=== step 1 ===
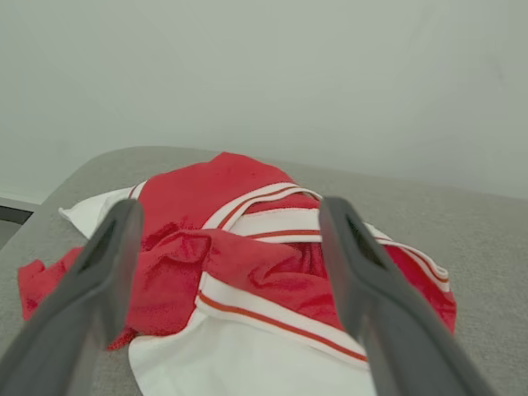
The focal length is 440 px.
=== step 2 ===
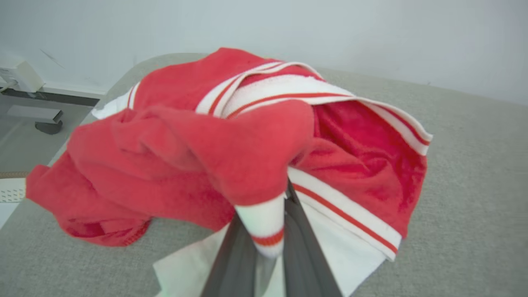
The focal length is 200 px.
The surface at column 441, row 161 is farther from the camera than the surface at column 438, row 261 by 4 centimetres.
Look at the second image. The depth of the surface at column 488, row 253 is 13 centimetres.
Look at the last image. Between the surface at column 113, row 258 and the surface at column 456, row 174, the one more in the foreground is the surface at column 113, row 258.
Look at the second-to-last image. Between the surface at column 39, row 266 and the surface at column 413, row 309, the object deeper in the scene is the surface at column 39, row 266.
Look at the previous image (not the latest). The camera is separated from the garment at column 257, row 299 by 27 centimetres.
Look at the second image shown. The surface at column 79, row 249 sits 12 centimetres from the camera.
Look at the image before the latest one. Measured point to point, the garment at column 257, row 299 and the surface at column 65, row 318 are 20 centimetres apart.
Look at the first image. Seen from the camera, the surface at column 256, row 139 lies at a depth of 66 centimetres.
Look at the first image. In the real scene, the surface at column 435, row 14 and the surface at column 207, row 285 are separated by 48 centimetres, point to point.
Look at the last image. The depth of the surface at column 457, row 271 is 12 centimetres.
